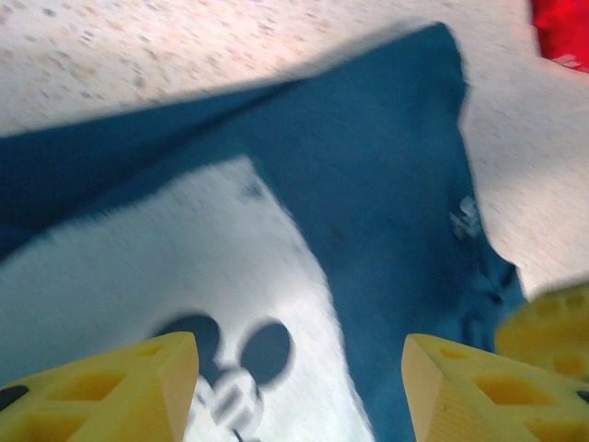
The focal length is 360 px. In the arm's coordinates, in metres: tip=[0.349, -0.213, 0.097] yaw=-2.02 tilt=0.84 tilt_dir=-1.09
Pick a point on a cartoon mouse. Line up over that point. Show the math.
Cartoon mouse: pixel (230, 389)
Where the gripper would land: (232, 332)
Error right in the picture: about 0.002 m
Error up in the picture: about -0.021 m
Picture right, in the arm's axes = (cos(yaw), sin(yaw)) = (cos(-2.02), sin(-2.02)) = (-0.434, -0.901)
Picture up, in the arm's axes = (-sin(yaw), cos(yaw)) = (0.901, -0.434)
Move = error right * picture right + error up * picture up = 0.002 * (-0.434, -0.901) + (-0.021) * (0.901, -0.434) = (-0.020, 0.007) m
Goal = tip + move = (0.349, -0.213) + (-0.020, 0.007) = (0.329, -0.206) m
Distance to move = sqrt((-0.020)^2 + 0.007^2) = 0.021 m
Already lined up (within 0.02 m)? 0.021 >= 0.02, so no
